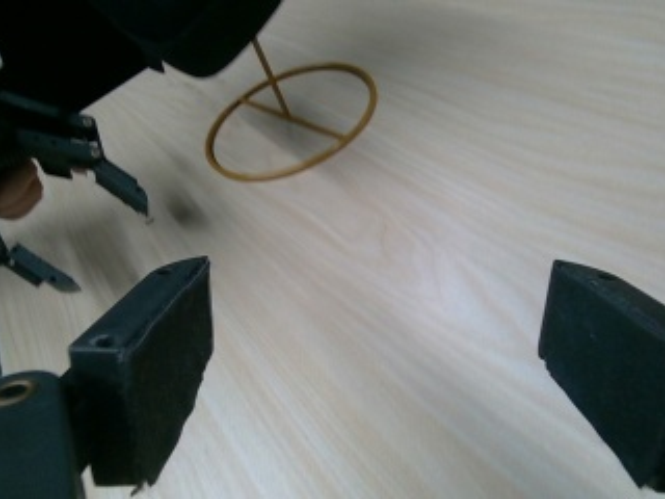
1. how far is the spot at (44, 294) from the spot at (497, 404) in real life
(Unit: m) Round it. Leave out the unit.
0.34
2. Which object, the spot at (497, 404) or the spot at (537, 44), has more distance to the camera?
spot at (537, 44)
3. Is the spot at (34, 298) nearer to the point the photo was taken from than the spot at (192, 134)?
Yes.
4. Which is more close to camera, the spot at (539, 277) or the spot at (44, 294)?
spot at (539, 277)
